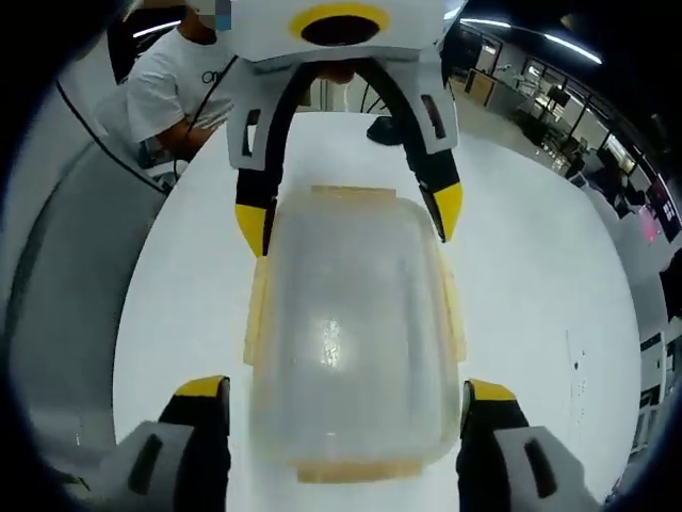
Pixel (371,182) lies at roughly 27 centimeters from the camera.
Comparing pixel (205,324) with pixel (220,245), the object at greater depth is pixel (220,245).
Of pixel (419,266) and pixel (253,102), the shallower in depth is pixel (253,102).
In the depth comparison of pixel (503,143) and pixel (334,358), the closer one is pixel (334,358).
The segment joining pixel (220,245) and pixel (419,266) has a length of 20 centimeters.
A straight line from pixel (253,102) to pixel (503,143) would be 305 centimeters long.
